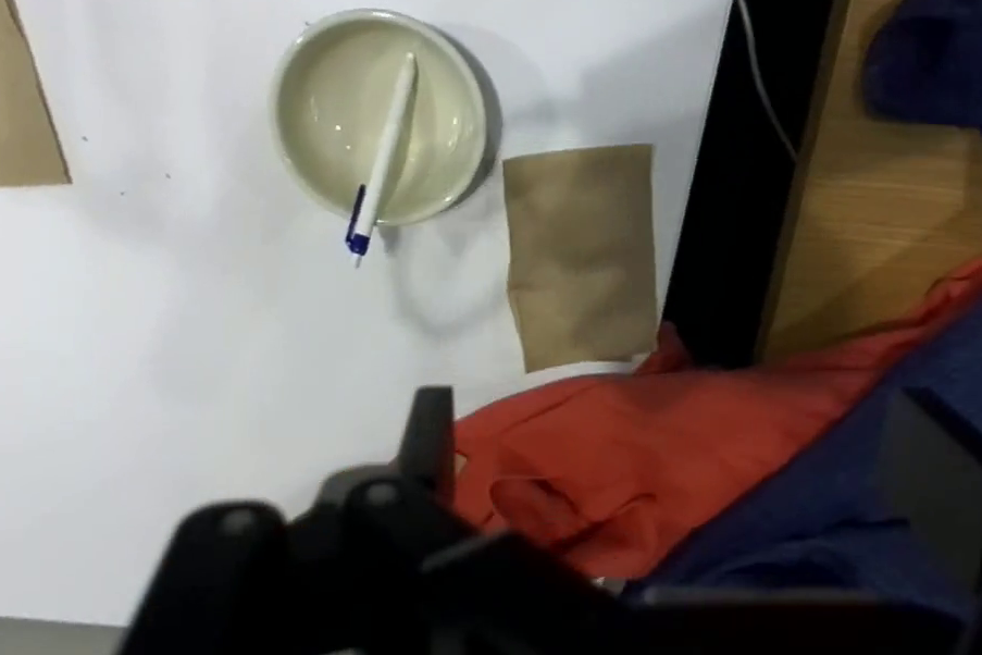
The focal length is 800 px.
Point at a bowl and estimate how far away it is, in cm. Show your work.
Location: (338, 70)
Endpoints: (274, 117), (485, 117)
Size in pixels = 485 - 274 = 211 px
Physical size: about 13.4 cm
Distance = focal length * physical size / size in pixels = 800 * 13.4 / 211 = 50.8 cm
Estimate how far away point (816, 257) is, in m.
0.601
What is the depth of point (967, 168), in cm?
57.1
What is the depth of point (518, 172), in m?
0.569
